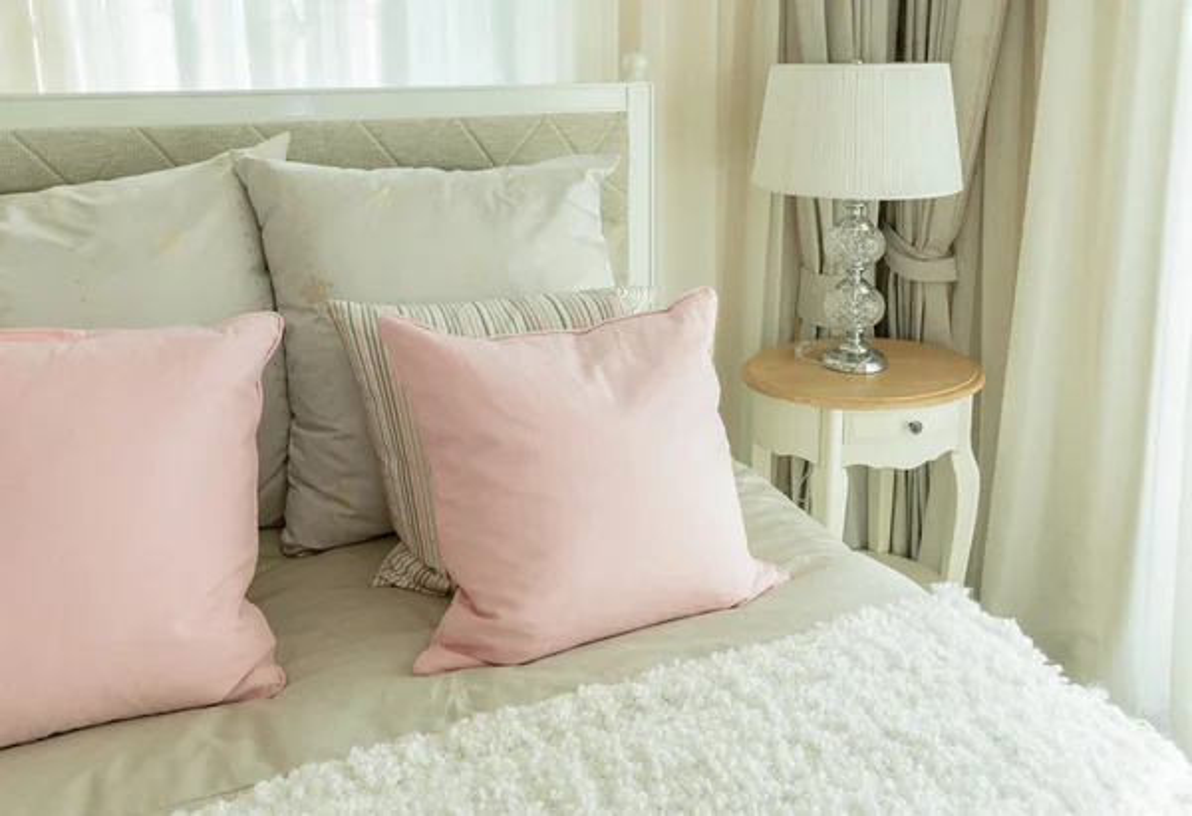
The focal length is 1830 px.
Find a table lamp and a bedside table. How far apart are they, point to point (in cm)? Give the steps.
Table lamp: pixel (857, 169), depth ≈ 326.1 cm
Bedside table: pixel (871, 431), depth ≈ 337.6 cm
Difference across the image ≈ 47.0 cm
Depth difference = 337.6 - 326.1 = 11.5 cm
Total distance = √(difference across the image² + depth difference²) = √(47.0² + 11.5²) = 48.4 cm
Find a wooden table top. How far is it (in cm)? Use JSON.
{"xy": [865, 388], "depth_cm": 338.1}
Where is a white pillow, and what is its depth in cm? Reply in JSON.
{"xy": [400, 269], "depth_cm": 286.5}
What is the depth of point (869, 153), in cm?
325.4
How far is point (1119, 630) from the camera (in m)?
3.404
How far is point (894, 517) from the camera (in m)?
3.893
